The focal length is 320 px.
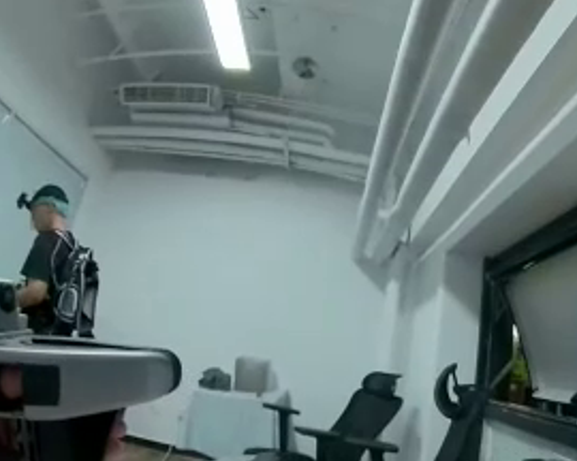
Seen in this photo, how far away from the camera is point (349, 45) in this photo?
2.359 meters

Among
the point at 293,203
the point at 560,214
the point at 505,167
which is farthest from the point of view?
the point at 293,203

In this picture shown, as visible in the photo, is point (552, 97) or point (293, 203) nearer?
point (552, 97)

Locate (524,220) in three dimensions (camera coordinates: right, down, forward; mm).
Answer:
(1034, -88, 1196)

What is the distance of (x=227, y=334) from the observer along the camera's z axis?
2.778 metres

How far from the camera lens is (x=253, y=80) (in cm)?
298.1

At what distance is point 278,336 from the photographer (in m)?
2.723

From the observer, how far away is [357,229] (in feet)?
7.690

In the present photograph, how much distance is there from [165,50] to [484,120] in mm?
2445

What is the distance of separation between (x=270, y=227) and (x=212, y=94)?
4.117 ft

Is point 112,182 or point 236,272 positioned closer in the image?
point 236,272

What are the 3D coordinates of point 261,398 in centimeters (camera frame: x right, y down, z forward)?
(-24.4, 118.1, 217.3)

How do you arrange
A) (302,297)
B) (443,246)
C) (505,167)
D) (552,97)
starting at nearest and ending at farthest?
(552,97), (505,167), (443,246), (302,297)

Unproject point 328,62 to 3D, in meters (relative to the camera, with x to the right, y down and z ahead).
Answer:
(0.255, -1.356, 2.565)

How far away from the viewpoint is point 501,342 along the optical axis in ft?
4.856

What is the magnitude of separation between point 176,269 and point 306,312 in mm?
1262

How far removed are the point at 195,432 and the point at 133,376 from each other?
2302mm

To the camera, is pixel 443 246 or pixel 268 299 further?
pixel 268 299

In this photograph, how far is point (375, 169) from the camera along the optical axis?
1.588m

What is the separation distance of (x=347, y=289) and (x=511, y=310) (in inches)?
59.73

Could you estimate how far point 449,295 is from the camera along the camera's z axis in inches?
65.58

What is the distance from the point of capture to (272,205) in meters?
3.197

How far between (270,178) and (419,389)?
239.7 centimetres
